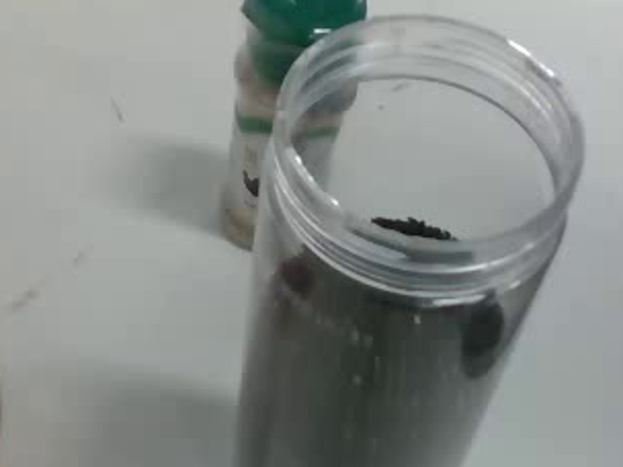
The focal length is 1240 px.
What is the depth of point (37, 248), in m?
0.44
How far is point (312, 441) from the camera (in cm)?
29.9
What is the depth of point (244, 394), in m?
0.32
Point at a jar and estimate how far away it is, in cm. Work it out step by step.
Position in the image: (464, 158)
Edge pixels: (252, 283), (512, 342)
Apparent size = √((512 - 252)² + (342 - 283)²) = 267 px
Physical size ≈ 5.8 cm
Distance from the camera = focal length × physical size / apparent size = 1240 × 5.8 / 267 = 26.9 cm
